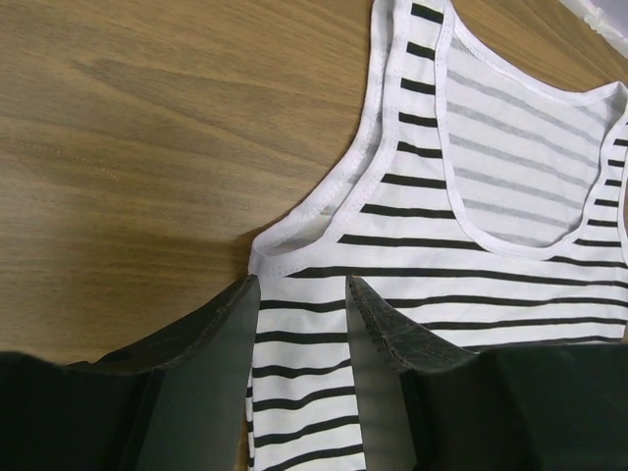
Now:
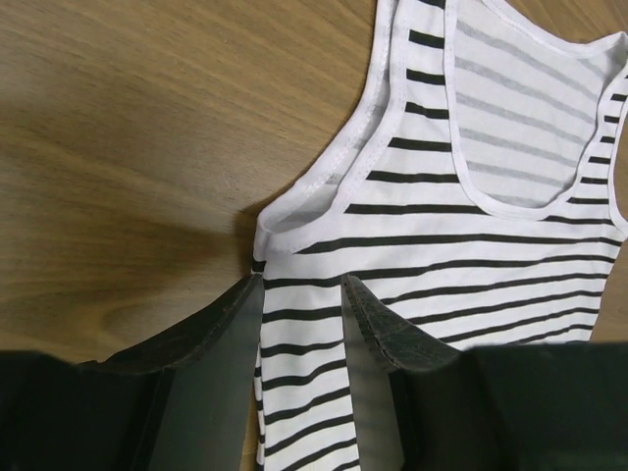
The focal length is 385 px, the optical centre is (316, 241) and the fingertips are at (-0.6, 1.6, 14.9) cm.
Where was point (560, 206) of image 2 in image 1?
[566, 247]
